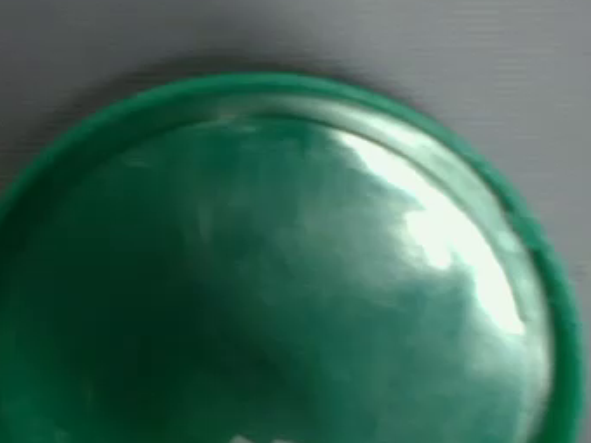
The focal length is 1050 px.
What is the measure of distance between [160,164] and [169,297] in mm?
19

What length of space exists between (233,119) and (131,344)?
3.5 centimetres

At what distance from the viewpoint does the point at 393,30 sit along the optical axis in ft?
0.478

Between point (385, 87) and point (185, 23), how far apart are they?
29 mm

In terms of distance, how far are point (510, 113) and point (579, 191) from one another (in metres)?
0.015

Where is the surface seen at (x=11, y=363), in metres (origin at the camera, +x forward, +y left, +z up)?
(0.148, 0.041, -0.020)

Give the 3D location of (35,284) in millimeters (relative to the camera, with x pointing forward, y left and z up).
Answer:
(145, 36, -9)

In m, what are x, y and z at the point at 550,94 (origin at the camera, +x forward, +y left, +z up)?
(0.149, -0.035, 0.017)

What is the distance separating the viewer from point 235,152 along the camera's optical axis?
14.2 cm

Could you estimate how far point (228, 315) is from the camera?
0.482ft

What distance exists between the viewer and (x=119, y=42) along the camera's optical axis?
143 millimetres

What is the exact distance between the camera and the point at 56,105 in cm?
14.4

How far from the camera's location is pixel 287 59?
14.5cm

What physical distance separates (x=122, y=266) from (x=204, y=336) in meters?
0.015

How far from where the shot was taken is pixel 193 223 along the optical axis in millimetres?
143

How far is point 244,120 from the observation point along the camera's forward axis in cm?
14.0

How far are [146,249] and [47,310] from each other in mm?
17

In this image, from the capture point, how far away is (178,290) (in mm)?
145
